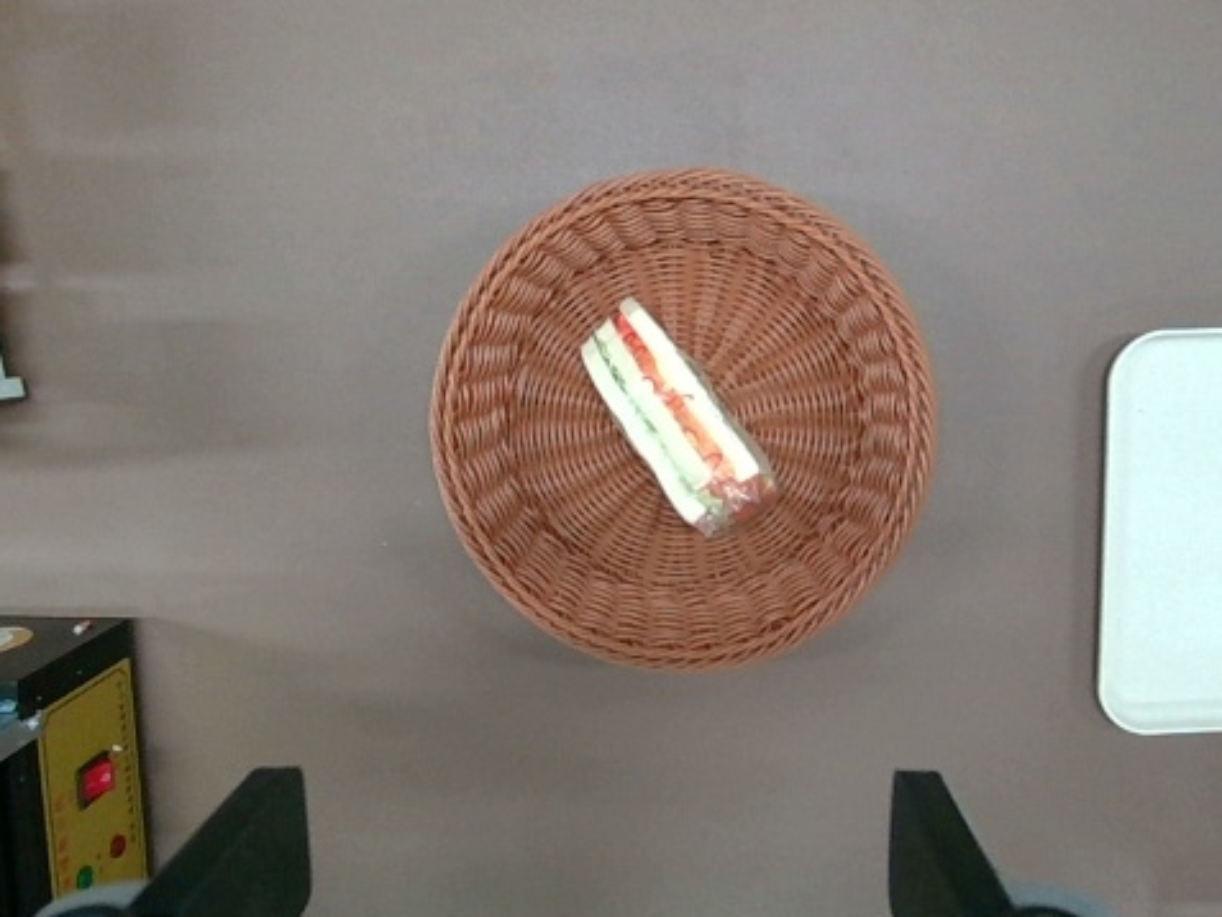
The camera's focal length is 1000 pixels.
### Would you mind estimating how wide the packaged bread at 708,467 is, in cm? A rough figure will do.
5 centimeters.

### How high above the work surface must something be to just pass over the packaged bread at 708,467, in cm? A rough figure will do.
12 centimeters.

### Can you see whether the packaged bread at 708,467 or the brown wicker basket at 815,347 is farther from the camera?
The brown wicker basket.

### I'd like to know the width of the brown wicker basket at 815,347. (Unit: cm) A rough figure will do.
29 centimeters.

